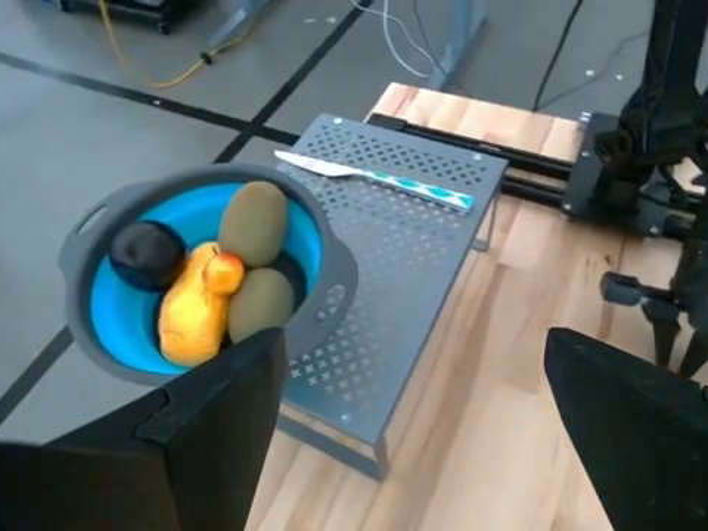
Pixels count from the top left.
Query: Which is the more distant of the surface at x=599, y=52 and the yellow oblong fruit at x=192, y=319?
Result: the surface at x=599, y=52
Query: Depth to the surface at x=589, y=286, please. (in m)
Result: 0.570 meters
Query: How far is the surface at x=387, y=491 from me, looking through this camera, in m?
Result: 0.468 meters
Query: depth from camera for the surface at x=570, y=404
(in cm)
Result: 9.4 centimeters
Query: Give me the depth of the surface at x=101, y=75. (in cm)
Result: 254.8 centimeters
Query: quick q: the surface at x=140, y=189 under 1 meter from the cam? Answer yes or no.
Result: yes
